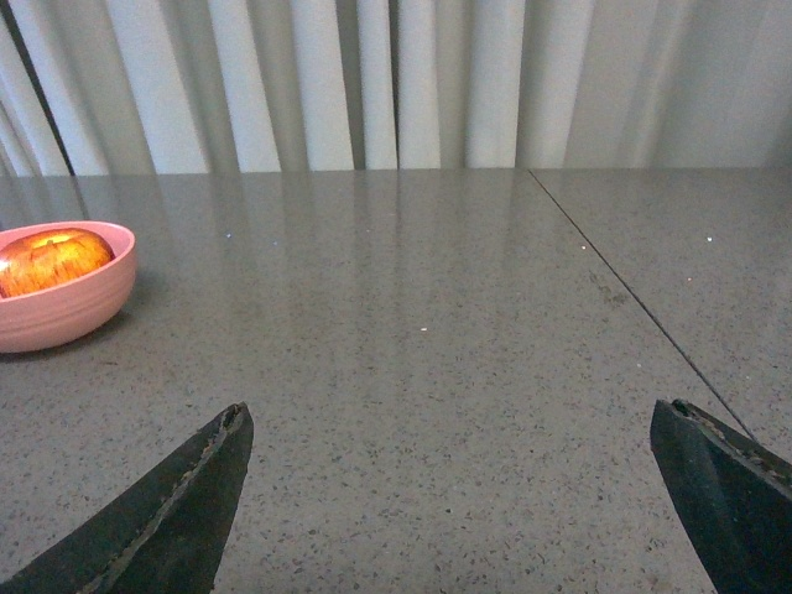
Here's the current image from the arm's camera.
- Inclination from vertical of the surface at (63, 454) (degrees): 90°
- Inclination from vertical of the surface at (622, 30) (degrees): 2°
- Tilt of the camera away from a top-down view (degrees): 61°
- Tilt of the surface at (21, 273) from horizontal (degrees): 43°
